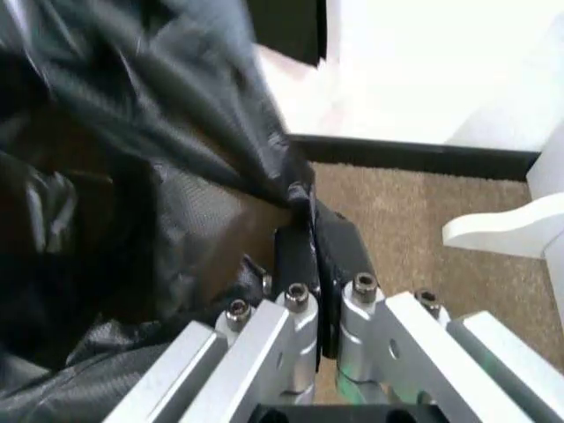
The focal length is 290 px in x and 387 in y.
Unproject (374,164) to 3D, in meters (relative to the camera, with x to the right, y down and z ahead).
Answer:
(0.189, -0.071, 0.554)

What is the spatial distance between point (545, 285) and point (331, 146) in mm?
374

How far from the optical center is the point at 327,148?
55.3 centimetres

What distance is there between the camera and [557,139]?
43.7cm

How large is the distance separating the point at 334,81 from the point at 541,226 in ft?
1.14

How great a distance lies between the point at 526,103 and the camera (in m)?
0.42

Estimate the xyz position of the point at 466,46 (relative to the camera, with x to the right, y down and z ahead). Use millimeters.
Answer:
(254, -168, 380)

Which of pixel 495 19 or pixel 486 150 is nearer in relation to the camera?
pixel 495 19

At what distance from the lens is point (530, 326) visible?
41.3 centimetres

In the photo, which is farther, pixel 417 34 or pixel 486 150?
pixel 486 150

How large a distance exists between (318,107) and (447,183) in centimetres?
26.3

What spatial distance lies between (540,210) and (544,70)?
0.480 ft

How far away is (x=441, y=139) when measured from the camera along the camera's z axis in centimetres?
49.3

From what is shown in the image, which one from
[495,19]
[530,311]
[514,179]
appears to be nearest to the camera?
[495,19]

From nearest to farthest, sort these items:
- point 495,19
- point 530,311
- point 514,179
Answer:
point 495,19 < point 530,311 < point 514,179

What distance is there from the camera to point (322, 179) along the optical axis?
0.57 metres

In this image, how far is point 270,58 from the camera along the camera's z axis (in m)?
0.45

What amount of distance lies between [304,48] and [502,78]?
0.28 meters

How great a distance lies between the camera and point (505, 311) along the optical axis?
426mm

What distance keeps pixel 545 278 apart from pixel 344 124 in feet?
1.18

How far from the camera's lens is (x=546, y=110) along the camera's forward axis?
41.8 centimetres

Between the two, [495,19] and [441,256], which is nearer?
[495,19]

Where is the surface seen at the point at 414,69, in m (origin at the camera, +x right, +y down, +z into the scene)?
(0.201, -0.158, 0.417)
